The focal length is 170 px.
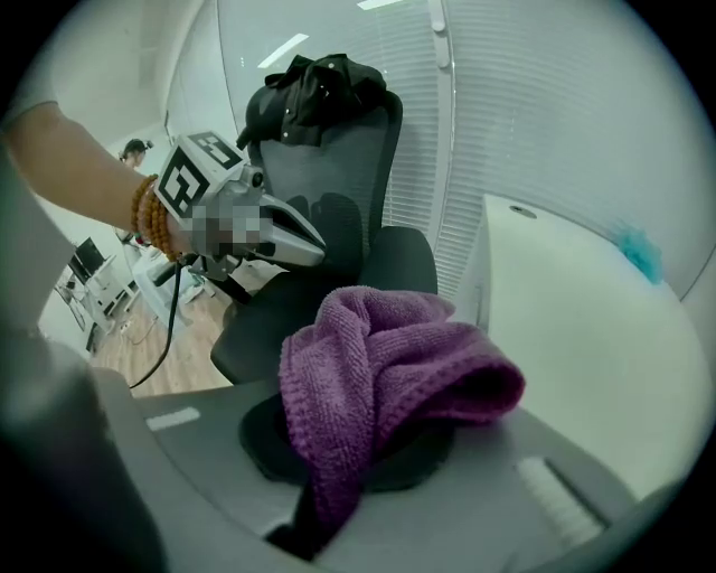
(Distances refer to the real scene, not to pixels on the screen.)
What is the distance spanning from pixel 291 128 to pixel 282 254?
40.5 centimetres

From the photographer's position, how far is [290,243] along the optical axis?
16.9cm

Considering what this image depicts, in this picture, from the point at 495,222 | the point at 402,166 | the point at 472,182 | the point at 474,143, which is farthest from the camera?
the point at 402,166

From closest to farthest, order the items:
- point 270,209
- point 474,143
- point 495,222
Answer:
1. point 270,209
2. point 495,222
3. point 474,143

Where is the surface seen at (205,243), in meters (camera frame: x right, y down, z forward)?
(-0.152, -0.039, 0.137)

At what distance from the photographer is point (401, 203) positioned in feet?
1.766

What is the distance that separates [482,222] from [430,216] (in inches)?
7.56

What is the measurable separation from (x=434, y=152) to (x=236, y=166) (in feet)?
1.586

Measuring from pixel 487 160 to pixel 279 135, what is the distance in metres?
0.589

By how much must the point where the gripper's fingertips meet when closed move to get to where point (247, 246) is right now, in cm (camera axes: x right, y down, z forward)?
(-10.6, -9.0, 5.3)

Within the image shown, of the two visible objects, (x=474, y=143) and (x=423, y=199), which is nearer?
(x=474, y=143)

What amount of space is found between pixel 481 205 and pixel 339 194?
0.407 meters

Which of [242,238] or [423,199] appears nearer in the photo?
[242,238]

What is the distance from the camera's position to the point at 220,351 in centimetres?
41.9

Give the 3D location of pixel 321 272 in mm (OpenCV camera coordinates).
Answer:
(-122, -33, 606)

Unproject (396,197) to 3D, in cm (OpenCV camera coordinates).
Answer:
(14.0, -28.6, 53.5)

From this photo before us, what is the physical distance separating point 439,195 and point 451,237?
5.73 inches

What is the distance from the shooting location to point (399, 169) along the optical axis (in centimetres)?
46.6

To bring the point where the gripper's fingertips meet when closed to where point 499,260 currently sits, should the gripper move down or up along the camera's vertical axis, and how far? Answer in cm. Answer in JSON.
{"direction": "up", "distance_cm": 7.8}

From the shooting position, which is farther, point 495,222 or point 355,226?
point 355,226

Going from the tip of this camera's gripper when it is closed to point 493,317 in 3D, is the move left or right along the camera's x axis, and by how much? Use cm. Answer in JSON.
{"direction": "right", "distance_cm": 11.8}

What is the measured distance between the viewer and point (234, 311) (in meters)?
1.129

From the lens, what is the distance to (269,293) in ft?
1.877

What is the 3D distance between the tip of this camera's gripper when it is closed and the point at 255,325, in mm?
485

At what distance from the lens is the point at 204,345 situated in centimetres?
100.6

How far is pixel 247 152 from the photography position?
0.449 metres

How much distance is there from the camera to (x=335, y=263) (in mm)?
560
